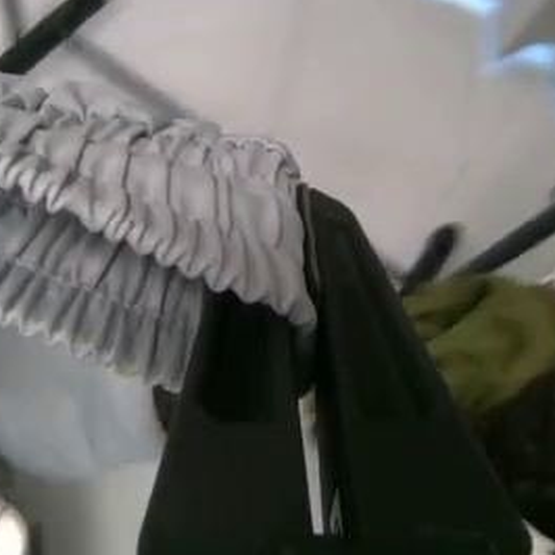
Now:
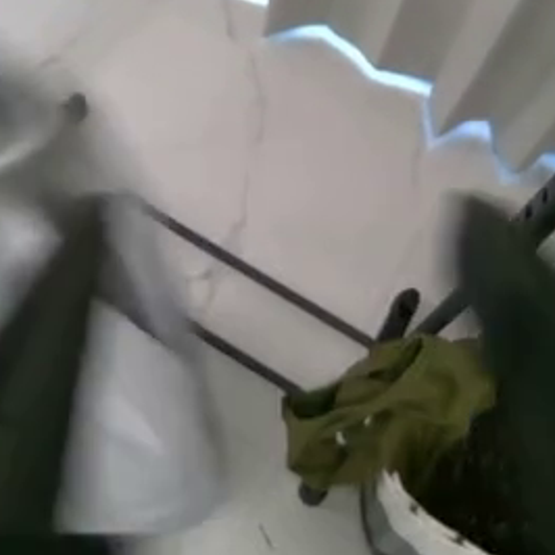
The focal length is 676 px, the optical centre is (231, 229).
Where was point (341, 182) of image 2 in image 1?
[384, 102]
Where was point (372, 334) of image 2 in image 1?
[404, 270]
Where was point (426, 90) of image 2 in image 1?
[491, 6]
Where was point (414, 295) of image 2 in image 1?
[455, 229]
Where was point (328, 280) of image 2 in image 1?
[361, 208]
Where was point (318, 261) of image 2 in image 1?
[351, 187]
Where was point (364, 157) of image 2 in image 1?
[412, 76]
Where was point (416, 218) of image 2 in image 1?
[463, 148]
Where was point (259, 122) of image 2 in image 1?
[299, 27]
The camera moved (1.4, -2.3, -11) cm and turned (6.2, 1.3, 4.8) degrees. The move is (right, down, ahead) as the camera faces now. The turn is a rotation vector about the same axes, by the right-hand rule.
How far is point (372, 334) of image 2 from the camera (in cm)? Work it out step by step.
Match in image 1: (404, 270)
Lens distortion: small
With the camera's turn undone = (404, 270) rotated by (-6.2, -1.3, -4.8) degrees = (396, 330)
Parallax in x = 396 - 372 = 24 px
Pixels from centre = 396 - 231 = 165 px
Depth = (focal length * move right - pixels from centre * move ahead) / parallax = (676 * 1.4 - 165 * (-11)) / 24 = (946.4 - (-1815)) / 24 = 2761.4 / 24 = 115.1 cm
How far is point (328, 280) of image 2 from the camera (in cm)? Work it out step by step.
Match in image 1: (361, 208)
Lens distortion: small
With the camera's turn undone = (361, 208) rotated by (-6.2, -1.3, -4.8) degrees = (346, 271)
Parallax in x = 346 - 328 = 18 px
Pixels from centre = 346 - 231 = 115 px
Depth = (focal length * move right - pixels from centre * move ahead) / parallax = (676 * 1.4 - 115 * (-11)) / 18 = (946.4 - (-1265)) / 18 = 2211.4 / 18 = 122.9 cm
